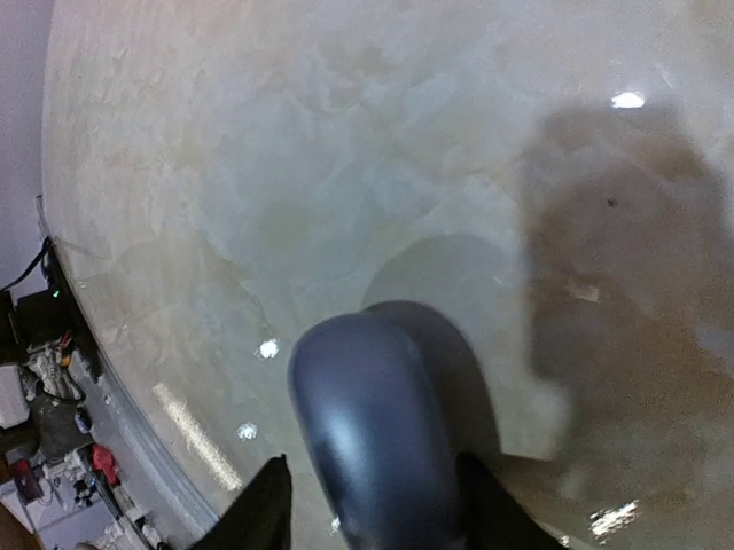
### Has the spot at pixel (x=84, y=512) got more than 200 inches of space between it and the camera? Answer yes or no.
No

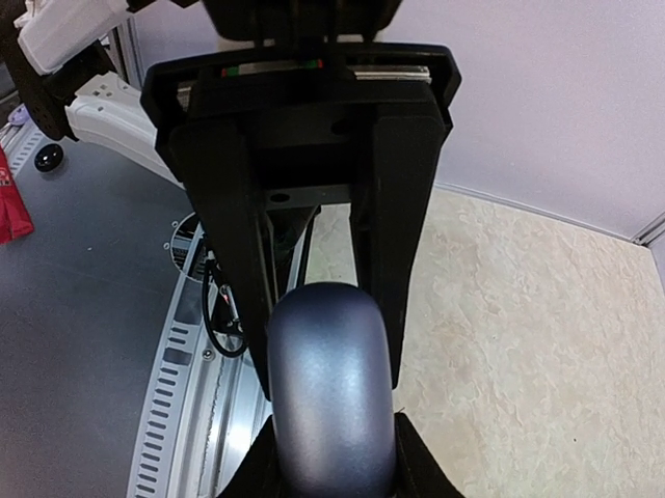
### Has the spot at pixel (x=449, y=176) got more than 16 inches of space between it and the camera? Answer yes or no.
Yes

